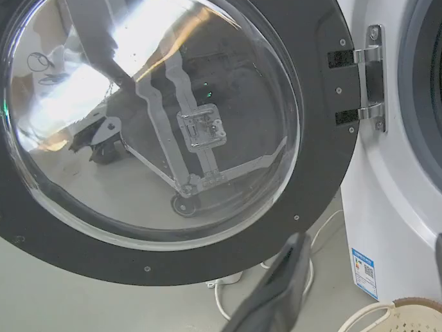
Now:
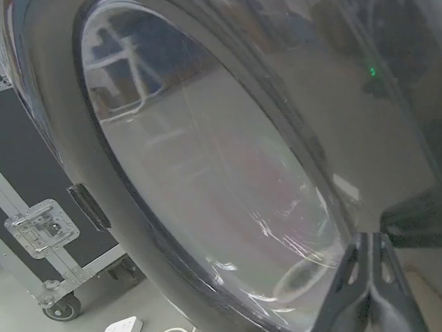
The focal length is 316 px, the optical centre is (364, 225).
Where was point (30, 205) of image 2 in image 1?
[198, 104]
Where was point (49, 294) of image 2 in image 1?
[191, 186]
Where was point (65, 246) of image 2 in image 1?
[213, 149]
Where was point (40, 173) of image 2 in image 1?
hidden
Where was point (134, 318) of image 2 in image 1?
hidden
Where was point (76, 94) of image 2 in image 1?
out of view
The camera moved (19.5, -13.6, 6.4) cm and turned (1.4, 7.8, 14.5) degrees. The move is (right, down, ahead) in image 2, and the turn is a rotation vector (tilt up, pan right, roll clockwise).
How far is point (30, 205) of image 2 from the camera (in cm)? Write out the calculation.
Same point in image 1: (198, 104)
Lens distortion: too large to triangulate
Estimated depth ≈ 78.7 cm
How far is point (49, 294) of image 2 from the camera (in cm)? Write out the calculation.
Same point in image 1: (191, 186)
Lens distortion: too large to triangulate
Estimated depth ≈ 84.9 cm
